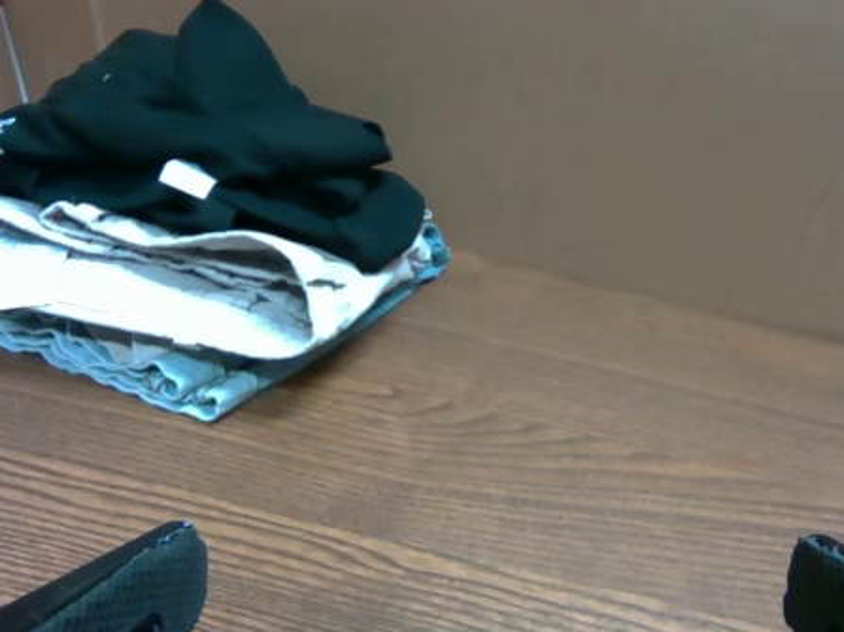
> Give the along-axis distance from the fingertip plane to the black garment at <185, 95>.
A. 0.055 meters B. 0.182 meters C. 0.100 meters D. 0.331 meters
D. 0.331 meters
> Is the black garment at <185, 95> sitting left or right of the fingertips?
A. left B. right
A. left
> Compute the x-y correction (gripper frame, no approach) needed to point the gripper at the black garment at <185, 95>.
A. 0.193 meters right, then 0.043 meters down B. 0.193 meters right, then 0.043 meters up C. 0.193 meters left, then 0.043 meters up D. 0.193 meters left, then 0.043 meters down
C. 0.193 meters left, then 0.043 meters up
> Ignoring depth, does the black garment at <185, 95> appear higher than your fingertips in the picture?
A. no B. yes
B. yes
